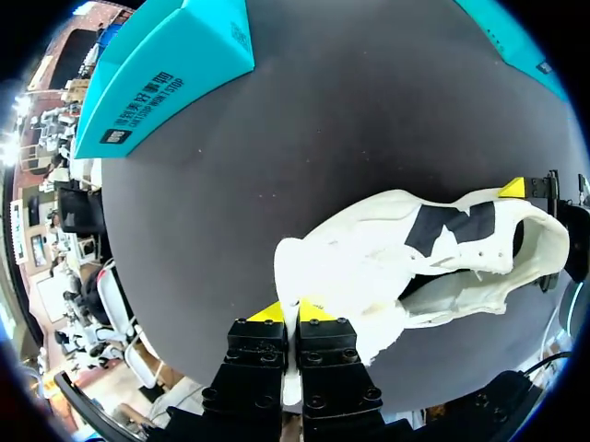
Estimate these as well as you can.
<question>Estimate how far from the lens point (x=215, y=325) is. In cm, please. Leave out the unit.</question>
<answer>29.1</answer>
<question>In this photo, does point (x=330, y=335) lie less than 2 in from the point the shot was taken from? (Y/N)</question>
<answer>N.</answer>
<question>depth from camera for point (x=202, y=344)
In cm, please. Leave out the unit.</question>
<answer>32.3</answer>
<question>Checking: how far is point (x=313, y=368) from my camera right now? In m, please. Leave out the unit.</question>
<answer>0.060</answer>
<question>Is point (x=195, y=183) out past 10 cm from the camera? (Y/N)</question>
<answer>Y.</answer>
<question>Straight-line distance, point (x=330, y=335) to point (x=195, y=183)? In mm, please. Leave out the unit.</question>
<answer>252</answer>
